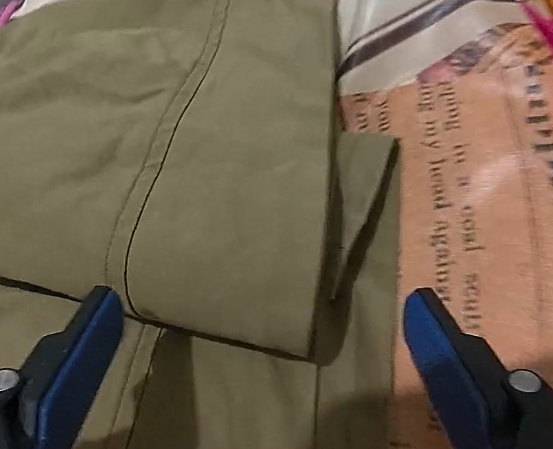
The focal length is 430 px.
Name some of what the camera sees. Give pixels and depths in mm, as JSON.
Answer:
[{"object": "soft printed fleece blanket", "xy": [480, 157], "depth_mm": 161}]

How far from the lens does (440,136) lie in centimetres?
17.3

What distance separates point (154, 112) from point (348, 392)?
0.414 feet

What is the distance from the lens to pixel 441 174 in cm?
16.8

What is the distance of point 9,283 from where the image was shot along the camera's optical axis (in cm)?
15.1

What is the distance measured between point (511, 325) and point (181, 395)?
114mm

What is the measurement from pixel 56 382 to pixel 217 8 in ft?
0.650

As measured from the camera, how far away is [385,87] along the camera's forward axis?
0.192 meters

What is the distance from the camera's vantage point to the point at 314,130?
161mm

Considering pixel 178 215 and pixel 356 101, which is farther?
pixel 356 101

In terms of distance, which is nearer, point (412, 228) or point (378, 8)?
point (412, 228)

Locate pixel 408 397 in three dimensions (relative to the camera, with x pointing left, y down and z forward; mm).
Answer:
(-46, 61, 137)

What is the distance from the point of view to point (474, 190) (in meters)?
0.158

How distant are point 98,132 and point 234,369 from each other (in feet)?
0.324

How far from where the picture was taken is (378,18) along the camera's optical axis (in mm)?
189

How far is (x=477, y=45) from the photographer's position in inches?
6.78

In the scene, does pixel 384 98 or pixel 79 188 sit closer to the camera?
pixel 79 188

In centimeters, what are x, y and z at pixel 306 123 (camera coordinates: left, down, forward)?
(-1.2, -3.9, 16.3)
